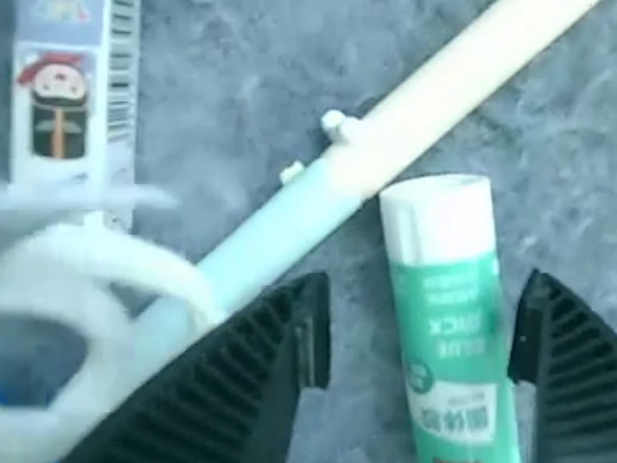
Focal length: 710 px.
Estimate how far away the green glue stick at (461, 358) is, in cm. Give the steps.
Physical span ≈ 1.8 cm
Edges: (402, 365), (506, 353)
Apparent span = √((506 − 402)² + (365 − 353)²) = 105 px
Distance = focal length × physical span / apparent span = 710 × 1.8 / 105 = 12.2 cm
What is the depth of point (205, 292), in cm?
13.0
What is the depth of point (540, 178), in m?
0.136
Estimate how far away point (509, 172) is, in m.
0.136
